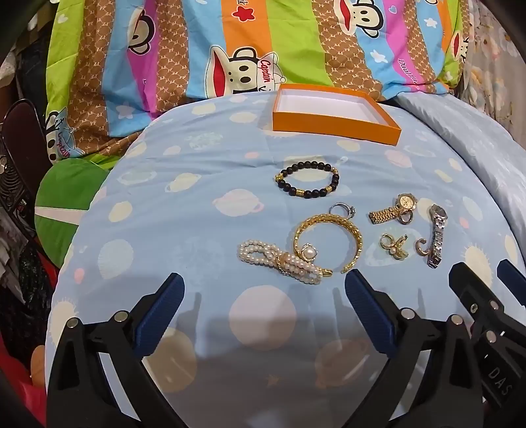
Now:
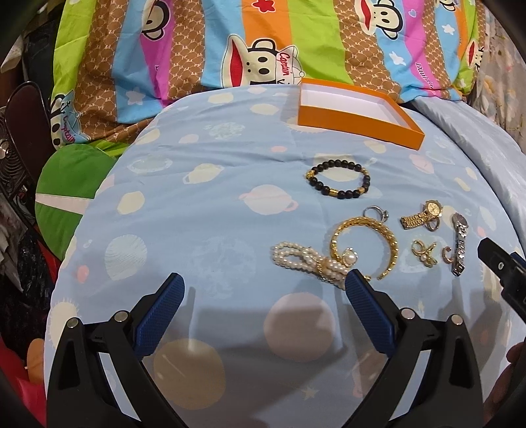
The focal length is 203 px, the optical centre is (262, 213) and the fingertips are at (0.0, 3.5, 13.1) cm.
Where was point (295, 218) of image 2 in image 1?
[260, 218]
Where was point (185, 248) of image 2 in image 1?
[165, 249]
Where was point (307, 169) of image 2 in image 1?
[277, 172]
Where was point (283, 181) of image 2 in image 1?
[253, 185]
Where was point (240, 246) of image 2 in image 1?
[211, 246]
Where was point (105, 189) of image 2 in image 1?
[98, 200]
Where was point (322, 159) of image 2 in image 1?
[291, 162]
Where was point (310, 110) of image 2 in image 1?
[284, 115]
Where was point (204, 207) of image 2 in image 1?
[182, 212]
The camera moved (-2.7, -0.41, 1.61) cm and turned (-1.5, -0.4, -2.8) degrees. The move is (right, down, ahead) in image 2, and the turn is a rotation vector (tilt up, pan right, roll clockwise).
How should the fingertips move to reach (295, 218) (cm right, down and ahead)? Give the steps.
Match in image 1: (260, 218)
Lens distortion: small
Corrected for the turn = (260, 218) rotated by (1.5, 0.4, 2.8) degrees = (261, 213)
Parallax in x = 261 − 295 = -34 px
Pixels from centre = 261 − 262 = -1 px
Depth = (focal length × move right − pixels from centre × move ahead) / parallax = (203 × (-2.7) − (-1) × 1.61) / (-34) = (-548.1 − (-1.61)) / (-34) = -546.49 / (-34) = 16.1 cm
Right of the camera = (x − centre x) × depth / focal length = (295 − 262) × 16.1 / 203 = 2.6 cm
Down from the camera = (y − centre y) × depth / focal length = (218 − 213) × 16.1 / 203 = 0.4 cm
From the fingertips = (right, down, depth) − fingertips = (2.6, 0.4, 16.1) − (0.0, 3.5, 13.1) = (2.6, -3.1, 3.0) cm
Would closing now pinch that exact spot? no
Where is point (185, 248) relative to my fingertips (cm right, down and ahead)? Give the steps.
Match in image 1: (165, 249)
Lens distortion: too large to triangulate
Estimated depth ≈ 15.2 cm
Right of the camera ≈ -6.2 cm
Down from the camera ≈ 2.7 cm
From the fingertips = (right, down, depth) − fingertips = (-6.2, 2.7, 15.2) − (0.0, 3.5, 13.1) = (-6.2, -0.8, 2.1) cm
Would closing now pinch that exact spot? no
